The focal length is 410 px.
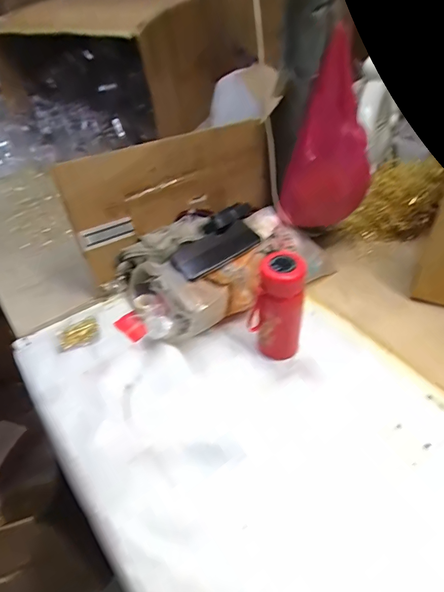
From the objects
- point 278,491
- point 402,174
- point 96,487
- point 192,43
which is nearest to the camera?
point 96,487

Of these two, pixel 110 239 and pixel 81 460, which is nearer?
pixel 81 460

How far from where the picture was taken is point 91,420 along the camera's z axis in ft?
1.97

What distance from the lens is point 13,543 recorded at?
2.534 feet

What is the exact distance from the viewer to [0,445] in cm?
115.8

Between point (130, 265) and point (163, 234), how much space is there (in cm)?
8.8

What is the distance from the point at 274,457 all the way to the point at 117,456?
23.5cm

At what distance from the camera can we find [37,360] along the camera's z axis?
2.275 ft

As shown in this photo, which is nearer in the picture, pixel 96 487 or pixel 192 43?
pixel 96 487

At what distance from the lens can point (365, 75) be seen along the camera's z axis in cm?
104.8

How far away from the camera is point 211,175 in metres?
0.82

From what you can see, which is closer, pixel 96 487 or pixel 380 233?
pixel 96 487

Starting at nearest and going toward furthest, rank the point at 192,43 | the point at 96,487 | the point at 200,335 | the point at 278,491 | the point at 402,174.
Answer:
1. the point at 96,487
2. the point at 278,491
3. the point at 200,335
4. the point at 402,174
5. the point at 192,43

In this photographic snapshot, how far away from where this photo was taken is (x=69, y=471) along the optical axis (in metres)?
0.55

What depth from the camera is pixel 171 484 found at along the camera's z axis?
54.3 cm

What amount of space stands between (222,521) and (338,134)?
614 millimetres

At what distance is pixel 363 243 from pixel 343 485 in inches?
20.89

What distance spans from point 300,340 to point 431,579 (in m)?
0.36

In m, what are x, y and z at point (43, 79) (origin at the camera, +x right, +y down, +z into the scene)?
(-0.596, -0.723, 1.356)

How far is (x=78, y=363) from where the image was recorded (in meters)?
0.69

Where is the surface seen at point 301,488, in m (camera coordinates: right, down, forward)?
(0.119, 0.288, 0.608)

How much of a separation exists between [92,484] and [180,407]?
15.7cm

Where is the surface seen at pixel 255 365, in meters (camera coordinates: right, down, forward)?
(0.056, 0.115, 0.671)
